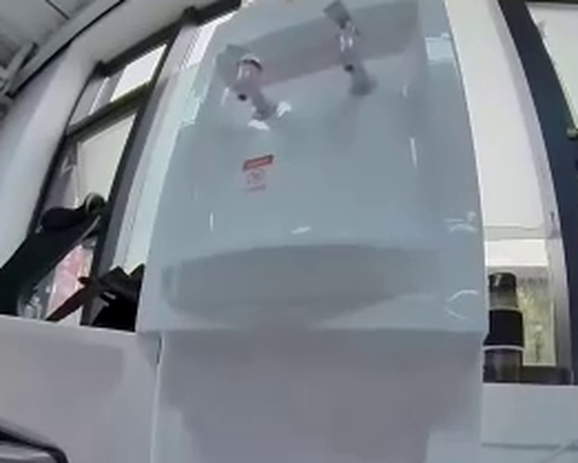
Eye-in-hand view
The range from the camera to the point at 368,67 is 34.5cm.
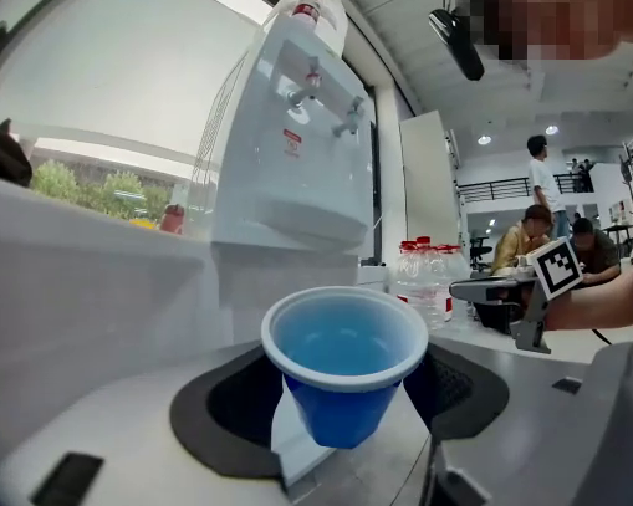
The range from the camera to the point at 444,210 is 124.4cm.
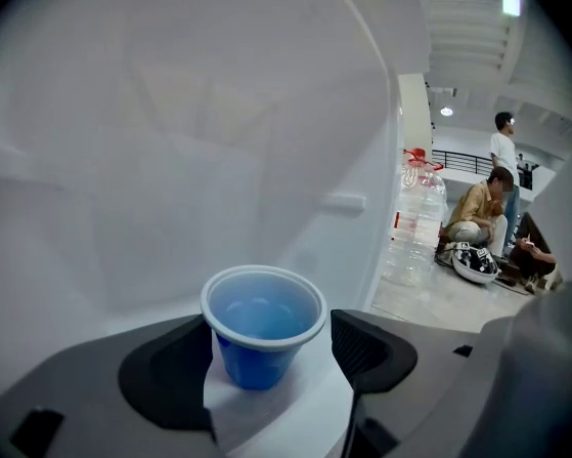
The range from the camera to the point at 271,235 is 20.2cm.
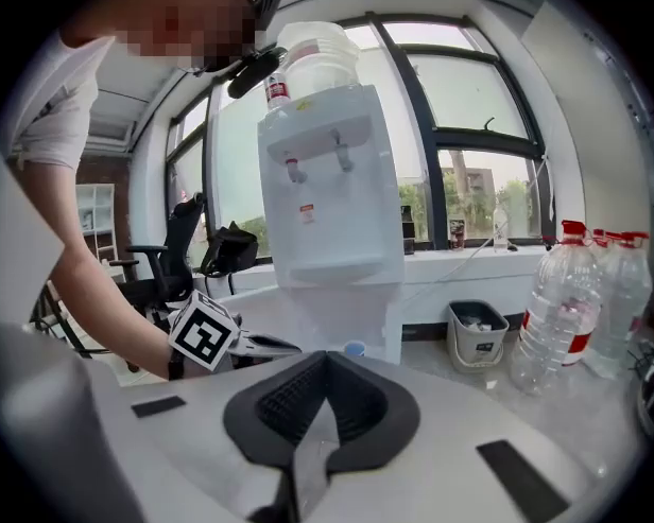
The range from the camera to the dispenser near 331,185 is 33.3cm.
